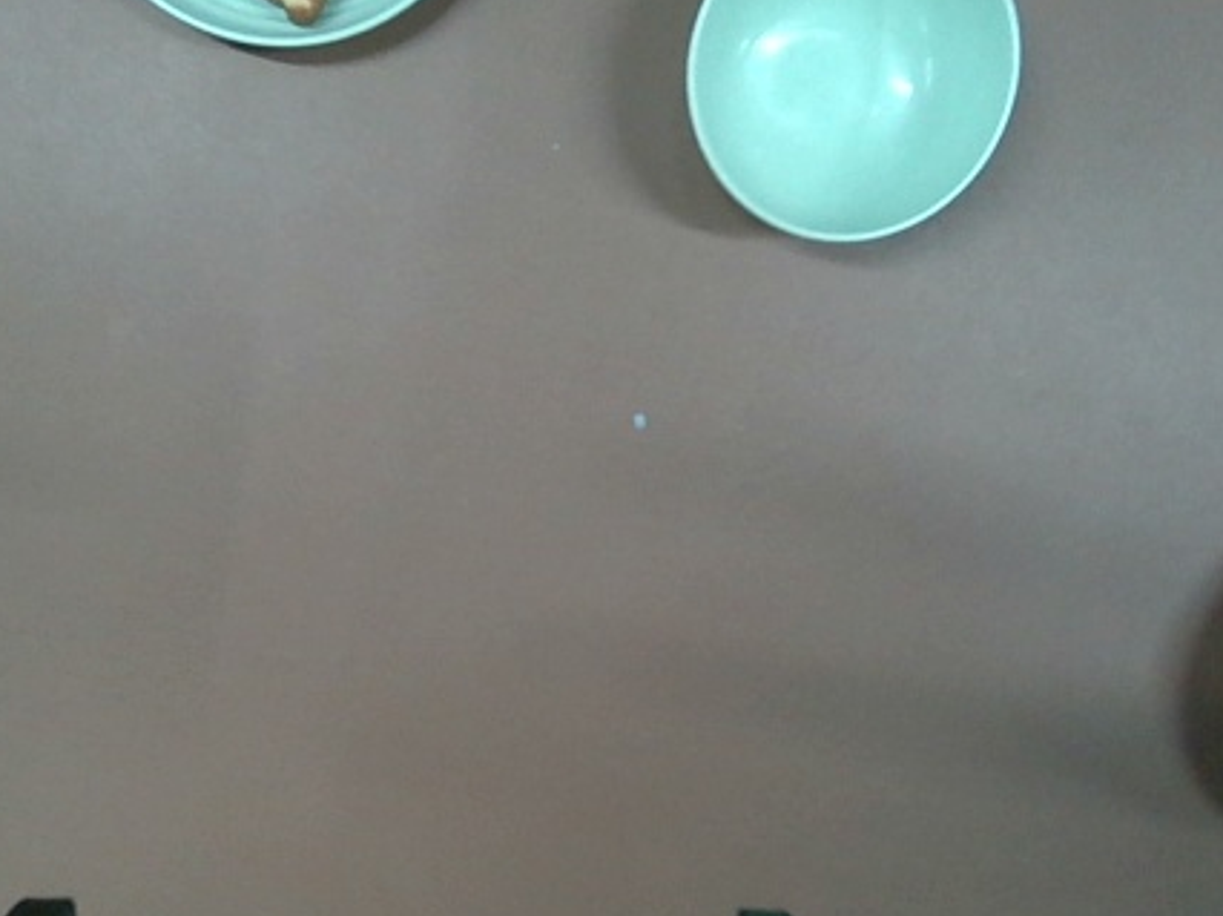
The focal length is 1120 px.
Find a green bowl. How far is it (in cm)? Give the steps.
Pixel: (854, 64)
Edges: (687, 66), (1017, 66)
Apparent size = 1017 − 687 = 330 px
Actual size ≈ 13.5 cm
Distance = focal length × actual size / apparent size = 1120 × 13.5 / 330 = 45.8 cm
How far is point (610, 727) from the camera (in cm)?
57.8
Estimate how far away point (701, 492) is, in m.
0.548
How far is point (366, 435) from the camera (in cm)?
54.4
